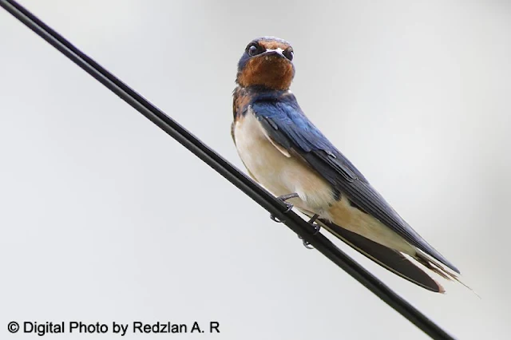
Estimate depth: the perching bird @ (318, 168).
44.7 cm.
